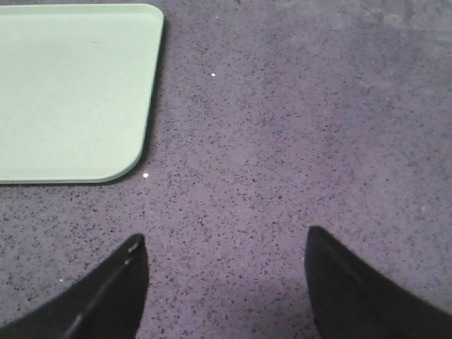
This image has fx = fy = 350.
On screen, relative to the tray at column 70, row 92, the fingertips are lower.
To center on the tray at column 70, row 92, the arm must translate left.
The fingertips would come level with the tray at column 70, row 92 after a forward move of 26.6cm.
